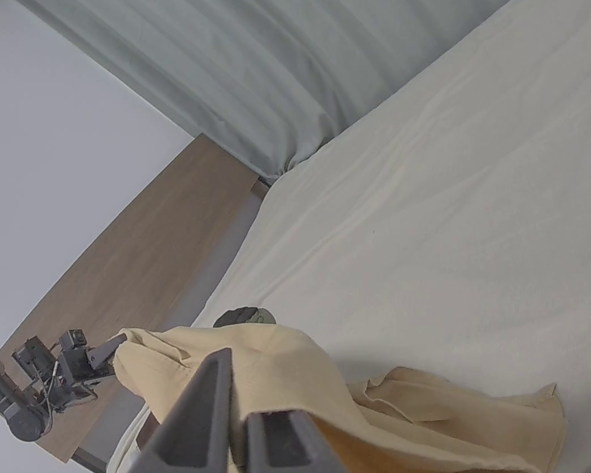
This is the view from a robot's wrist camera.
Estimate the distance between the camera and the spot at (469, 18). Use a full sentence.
Seen from the camera, the spot at (469, 18) lies at a depth of 767 millimetres.
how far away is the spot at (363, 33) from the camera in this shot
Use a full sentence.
The range from the camera to the spot at (363, 33) is 905 millimetres.
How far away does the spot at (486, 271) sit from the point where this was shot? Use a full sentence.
The estimated depth of the spot at (486, 271) from the camera is 336 millimetres.
